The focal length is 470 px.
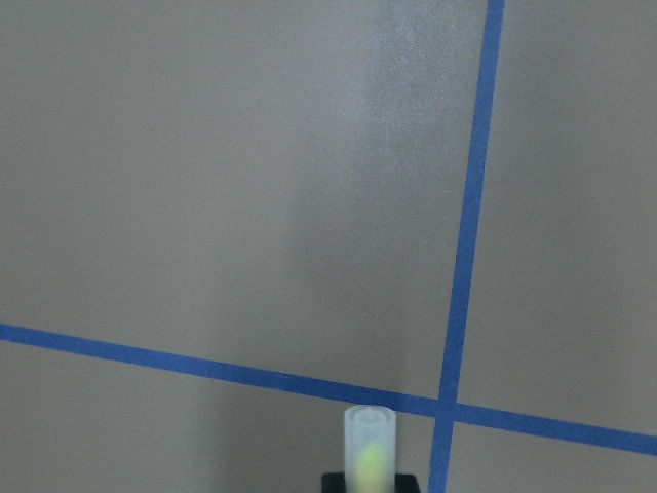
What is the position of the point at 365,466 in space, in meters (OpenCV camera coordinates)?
(0.011, 0.068, 0.144)

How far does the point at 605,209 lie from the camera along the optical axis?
0.871ft

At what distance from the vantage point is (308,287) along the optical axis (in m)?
0.278

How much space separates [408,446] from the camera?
0.861 ft

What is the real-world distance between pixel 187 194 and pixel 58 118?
0.341 ft

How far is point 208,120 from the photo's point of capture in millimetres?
297

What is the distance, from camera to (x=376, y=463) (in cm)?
14.4

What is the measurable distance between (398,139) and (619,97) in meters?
0.128

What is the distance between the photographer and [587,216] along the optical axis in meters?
0.266

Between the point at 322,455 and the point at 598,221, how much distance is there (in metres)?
0.203

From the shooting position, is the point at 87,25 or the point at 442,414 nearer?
the point at 442,414

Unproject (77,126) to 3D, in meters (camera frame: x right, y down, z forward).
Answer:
(-0.162, -0.076, 0.306)

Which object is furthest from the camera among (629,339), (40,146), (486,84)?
(40,146)

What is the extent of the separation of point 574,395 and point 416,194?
0.459 ft

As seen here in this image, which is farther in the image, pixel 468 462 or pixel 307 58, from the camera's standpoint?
pixel 307 58

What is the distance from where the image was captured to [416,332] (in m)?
0.269

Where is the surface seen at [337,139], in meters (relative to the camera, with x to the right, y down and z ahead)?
(0.005, -0.064, 0.287)

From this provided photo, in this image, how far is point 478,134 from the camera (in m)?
0.278

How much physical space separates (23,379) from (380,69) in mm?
290

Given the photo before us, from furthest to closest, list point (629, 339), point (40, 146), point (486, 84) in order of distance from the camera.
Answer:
1. point (40, 146)
2. point (486, 84)
3. point (629, 339)

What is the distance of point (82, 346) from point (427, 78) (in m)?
0.265

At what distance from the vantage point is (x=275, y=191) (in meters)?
0.287

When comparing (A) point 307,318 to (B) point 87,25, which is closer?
(A) point 307,318
